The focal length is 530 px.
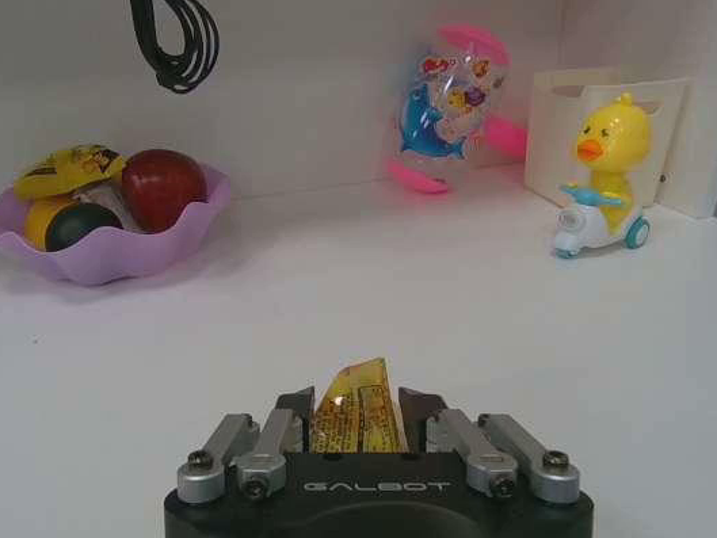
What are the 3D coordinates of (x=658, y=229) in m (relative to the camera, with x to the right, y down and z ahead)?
(0.273, -0.036, 0.498)

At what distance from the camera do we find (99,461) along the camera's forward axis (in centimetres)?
25.9

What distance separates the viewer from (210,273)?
44.4 centimetres

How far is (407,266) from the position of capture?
44.5cm

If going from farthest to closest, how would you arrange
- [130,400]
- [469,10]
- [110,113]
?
[469,10]
[110,113]
[130,400]

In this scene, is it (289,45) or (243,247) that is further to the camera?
(289,45)

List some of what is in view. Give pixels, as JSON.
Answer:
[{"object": "small yellow packet", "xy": [359, 409]}]

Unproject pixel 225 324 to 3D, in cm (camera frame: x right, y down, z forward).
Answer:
(-9.4, 3.9, 37.0)

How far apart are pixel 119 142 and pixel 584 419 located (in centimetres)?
50.3

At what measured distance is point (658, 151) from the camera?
51.7 cm

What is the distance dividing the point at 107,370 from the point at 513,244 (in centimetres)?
34.3

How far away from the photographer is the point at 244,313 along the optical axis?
383mm

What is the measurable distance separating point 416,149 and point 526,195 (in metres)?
0.14

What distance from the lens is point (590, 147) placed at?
1.382 ft

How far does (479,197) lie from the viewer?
0.59 meters

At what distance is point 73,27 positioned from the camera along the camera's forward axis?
19.41 inches

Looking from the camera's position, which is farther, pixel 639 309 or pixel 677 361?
pixel 639 309

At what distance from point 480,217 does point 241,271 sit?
24.4 centimetres
